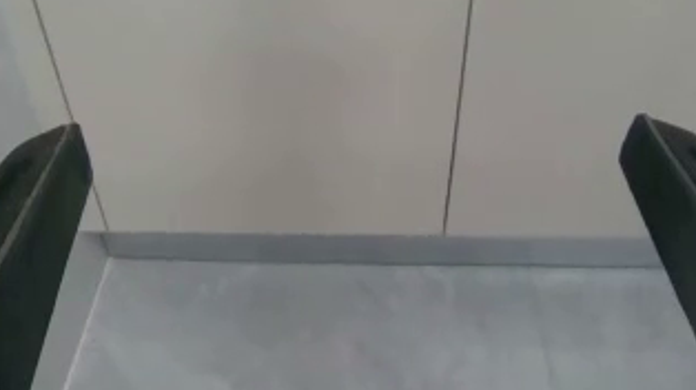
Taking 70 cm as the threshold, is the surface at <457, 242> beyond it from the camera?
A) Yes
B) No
A
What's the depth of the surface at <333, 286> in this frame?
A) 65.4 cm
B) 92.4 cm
B
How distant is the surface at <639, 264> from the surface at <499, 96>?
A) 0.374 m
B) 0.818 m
A
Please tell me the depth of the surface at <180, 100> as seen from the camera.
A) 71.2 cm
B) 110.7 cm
A
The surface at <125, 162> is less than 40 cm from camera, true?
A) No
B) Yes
A
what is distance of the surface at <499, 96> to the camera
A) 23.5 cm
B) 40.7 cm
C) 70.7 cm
C
